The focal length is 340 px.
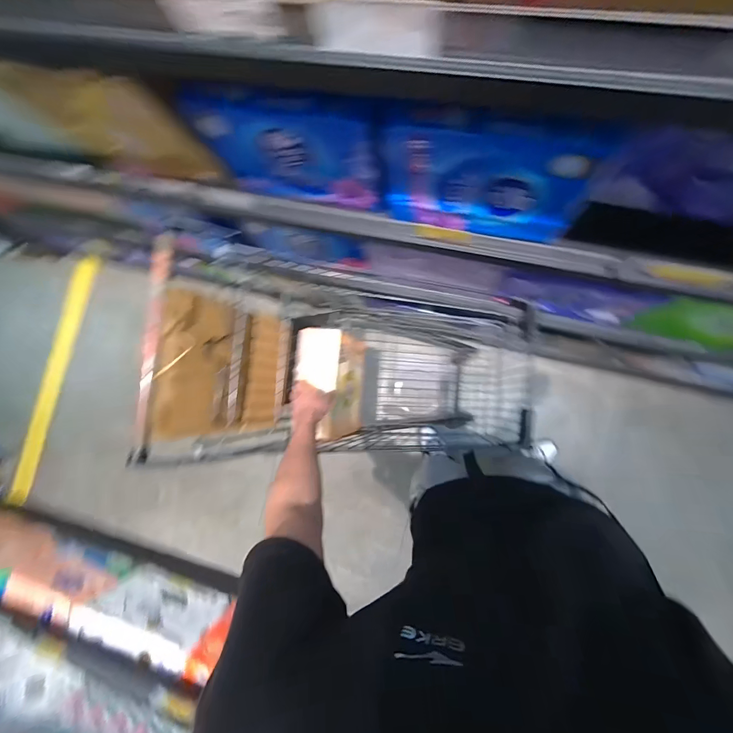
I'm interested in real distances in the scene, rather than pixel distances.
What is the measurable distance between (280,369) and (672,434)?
1.421 metres

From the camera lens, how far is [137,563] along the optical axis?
4.494 feet

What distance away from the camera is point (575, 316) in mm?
824

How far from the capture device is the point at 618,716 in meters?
0.263

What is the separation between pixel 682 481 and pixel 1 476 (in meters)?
3.068

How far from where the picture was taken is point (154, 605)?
116.8 cm

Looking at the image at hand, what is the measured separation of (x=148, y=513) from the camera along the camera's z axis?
61.92 inches

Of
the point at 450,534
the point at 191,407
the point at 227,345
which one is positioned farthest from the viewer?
the point at 227,345

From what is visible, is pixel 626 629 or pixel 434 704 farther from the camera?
pixel 434 704

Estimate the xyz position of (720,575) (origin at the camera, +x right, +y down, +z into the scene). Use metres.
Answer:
(1.257, 0.740, 1.204)

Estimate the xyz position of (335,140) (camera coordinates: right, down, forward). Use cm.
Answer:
(-4.3, -32.0, 48.0)

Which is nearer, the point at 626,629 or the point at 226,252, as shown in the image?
the point at 626,629

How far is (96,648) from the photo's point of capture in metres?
1.048

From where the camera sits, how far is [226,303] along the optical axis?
0.647 meters

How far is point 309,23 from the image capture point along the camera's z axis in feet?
0.916

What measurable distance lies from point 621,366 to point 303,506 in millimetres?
1200

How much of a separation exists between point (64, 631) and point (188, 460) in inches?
39.80

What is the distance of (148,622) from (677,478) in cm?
195.7

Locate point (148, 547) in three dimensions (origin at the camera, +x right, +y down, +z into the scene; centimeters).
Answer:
(-95.8, 79.5, 148.6)

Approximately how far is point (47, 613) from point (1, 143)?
54.09 inches

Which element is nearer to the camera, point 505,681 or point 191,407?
point 505,681

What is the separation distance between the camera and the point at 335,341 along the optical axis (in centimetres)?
81.1

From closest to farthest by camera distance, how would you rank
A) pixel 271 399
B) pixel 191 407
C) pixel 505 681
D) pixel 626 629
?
pixel 626 629
pixel 505 681
pixel 191 407
pixel 271 399
